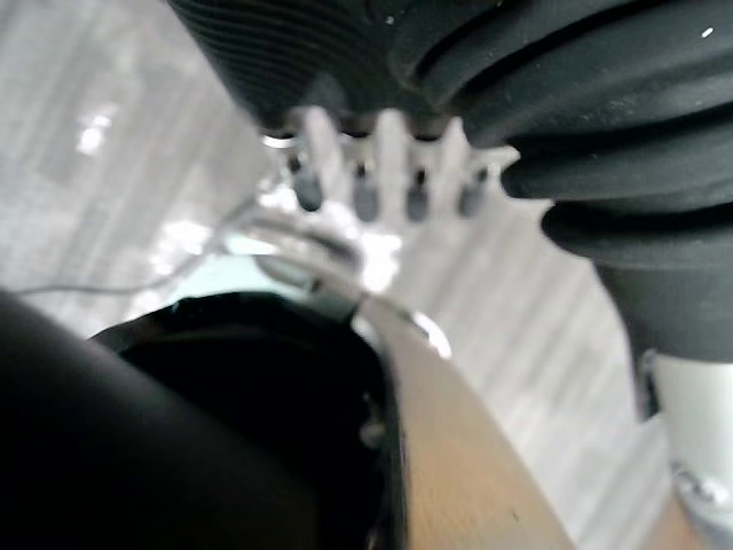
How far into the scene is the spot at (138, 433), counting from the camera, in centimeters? approx. 6.4 centimeters
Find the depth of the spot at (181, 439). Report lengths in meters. approx. 0.067 meters
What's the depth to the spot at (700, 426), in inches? approx. 2.9 inches
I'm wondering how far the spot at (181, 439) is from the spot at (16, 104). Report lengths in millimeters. approx. 617 millimeters
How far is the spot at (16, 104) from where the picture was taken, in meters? approx. 0.431 meters
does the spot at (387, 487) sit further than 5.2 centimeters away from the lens yes
